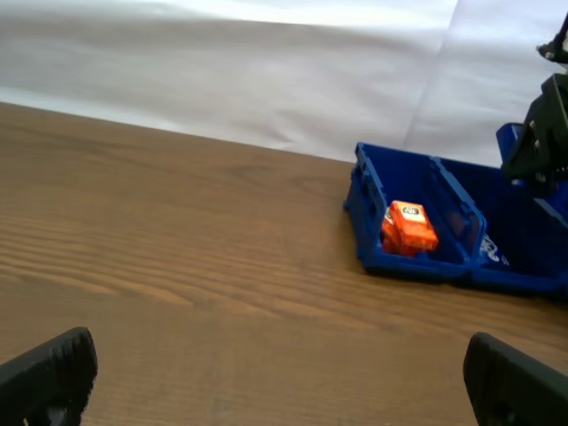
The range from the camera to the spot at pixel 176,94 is 559 mm.
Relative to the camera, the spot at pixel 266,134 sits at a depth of 589 mm.
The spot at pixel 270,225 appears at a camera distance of 431 mm.
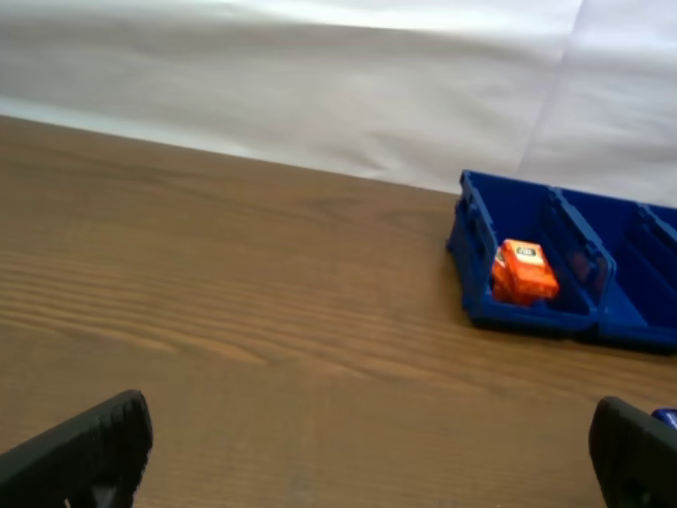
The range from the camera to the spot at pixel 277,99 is 558 mm.
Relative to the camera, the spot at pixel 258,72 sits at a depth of 544 mm.
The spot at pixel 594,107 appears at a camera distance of 528 mm.
